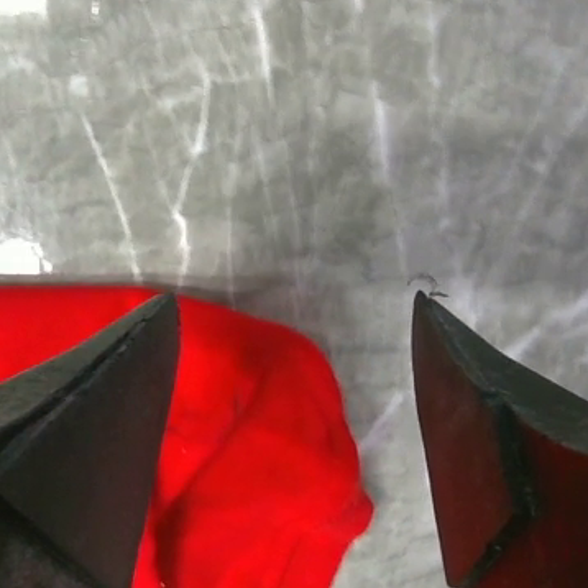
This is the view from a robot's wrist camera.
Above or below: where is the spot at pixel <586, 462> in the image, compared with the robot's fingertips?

The spot at pixel <586, 462> appears below the robot's fingertips in the image.

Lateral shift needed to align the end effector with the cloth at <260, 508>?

1.2 centimeters to the left or so.

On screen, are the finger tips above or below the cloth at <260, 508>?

The finger tips appear above the cloth at <260, 508> in the camera image.

